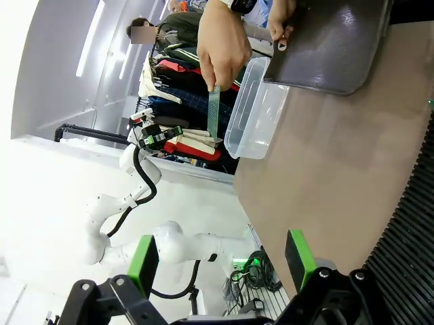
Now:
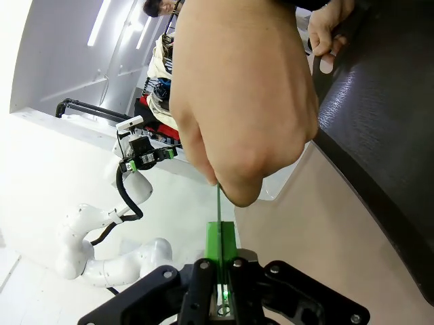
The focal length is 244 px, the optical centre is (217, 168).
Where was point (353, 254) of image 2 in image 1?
[325, 157]
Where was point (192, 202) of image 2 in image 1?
[191, 207]
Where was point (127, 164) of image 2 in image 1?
[145, 140]
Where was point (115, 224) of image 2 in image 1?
[131, 209]
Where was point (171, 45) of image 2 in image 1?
[158, 66]
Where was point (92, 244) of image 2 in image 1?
[108, 236]
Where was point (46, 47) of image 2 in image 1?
[41, 77]
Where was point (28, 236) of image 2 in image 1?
[33, 262]
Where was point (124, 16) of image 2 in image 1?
[106, 47]
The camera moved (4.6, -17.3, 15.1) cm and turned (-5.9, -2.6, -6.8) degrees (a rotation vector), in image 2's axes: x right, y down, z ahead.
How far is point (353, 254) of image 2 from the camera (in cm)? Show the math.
Match in image 1: (325, 157)
Lens distortion: too large to triangulate
Depth ~ 31.2 cm
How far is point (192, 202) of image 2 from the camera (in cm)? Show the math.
Match in image 1: (191, 207)
Lens distortion: small
Corrected for the turn = (191, 207) rotated by (5.9, 2.6, 6.8) degrees = (199, 179)
Disparity in y = 179 - 202 = -23 px
Pixels from centre = 179 - 168 = 11 px
Depth = (focal length * move down - pixels from centre * move ahead) / disparity = (244 * (-17.3) - 11 * 15.1) / (-23) = (-4221.2 - 166.1) / (-23) = -4387.3 / (-23) = 190.8 cm
